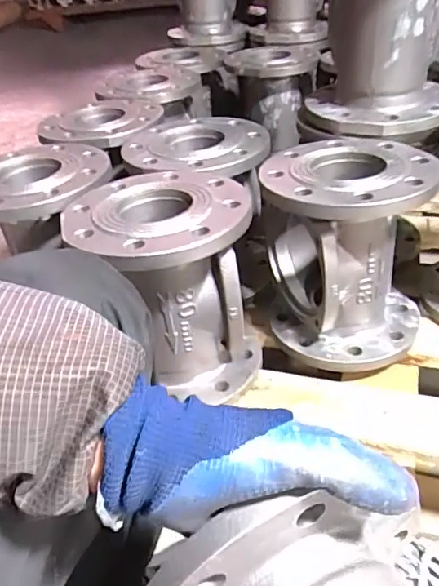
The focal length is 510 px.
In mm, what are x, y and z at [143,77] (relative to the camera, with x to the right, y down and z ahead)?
(-143, -405, 974)

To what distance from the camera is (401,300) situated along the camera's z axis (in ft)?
2.24

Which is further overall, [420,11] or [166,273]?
[420,11]

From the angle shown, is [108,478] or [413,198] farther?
[413,198]

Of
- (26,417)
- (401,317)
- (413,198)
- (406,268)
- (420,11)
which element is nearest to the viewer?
(26,417)

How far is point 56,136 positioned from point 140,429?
2.104 feet

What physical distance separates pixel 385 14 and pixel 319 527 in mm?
555

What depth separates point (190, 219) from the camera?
0.49m

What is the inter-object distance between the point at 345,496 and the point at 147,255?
0.28m

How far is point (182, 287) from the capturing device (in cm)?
52.3

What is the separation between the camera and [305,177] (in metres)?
0.54

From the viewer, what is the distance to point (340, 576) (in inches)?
10.00

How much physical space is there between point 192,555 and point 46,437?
92mm

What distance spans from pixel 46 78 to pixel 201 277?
7.610ft

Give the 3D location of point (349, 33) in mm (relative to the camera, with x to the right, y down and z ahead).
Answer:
(180, -357, 707)

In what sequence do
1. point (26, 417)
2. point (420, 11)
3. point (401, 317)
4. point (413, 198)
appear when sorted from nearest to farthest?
1. point (26, 417)
2. point (413, 198)
3. point (420, 11)
4. point (401, 317)

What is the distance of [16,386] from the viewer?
217 mm

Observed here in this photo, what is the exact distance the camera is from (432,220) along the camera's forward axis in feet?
2.87

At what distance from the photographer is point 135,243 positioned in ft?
1.54

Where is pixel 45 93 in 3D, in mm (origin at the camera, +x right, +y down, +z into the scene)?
(-805, -922, 2401)

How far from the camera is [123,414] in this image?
23.2cm

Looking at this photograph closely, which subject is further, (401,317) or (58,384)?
(401,317)

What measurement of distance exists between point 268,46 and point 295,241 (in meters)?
0.60
